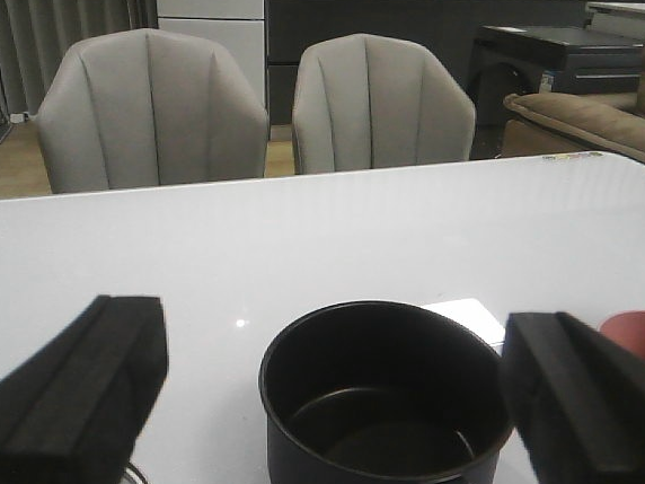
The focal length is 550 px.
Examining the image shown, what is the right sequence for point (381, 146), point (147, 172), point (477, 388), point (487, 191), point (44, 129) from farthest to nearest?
point (381, 146) > point (147, 172) > point (44, 129) > point (487, 191) > point (477, 388)

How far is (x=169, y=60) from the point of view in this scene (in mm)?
1275

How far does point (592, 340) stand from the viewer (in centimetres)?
8.8

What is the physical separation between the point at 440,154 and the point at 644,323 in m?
0.941

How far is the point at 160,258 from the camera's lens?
0.679 meters

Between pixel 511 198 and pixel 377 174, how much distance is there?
225mm

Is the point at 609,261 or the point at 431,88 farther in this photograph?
the point at 431,88

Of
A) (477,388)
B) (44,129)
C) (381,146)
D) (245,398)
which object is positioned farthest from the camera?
(381,146)

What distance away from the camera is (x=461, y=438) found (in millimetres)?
430

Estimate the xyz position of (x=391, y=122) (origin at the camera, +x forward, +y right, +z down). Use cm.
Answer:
(140.9, 17.9, -30.8)

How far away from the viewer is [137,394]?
0.095m

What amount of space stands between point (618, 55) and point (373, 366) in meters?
1.893

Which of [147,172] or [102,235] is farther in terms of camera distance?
[147,172]

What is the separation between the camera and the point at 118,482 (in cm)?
9.1

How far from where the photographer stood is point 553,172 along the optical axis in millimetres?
985

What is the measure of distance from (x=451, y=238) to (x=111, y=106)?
866 millimetres

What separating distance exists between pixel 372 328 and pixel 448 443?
0.333 feet

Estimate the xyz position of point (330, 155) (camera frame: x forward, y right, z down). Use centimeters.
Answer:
(136.0, 2.1, -21.5)

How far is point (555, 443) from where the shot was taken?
0.276 ft

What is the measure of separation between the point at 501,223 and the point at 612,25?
195.9 cm

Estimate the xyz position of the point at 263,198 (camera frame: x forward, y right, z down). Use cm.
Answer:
(84.4, -9.0, -6.7)

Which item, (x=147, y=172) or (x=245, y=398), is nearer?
(x=245, y=398)

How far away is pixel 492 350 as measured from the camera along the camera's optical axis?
1.290 ft
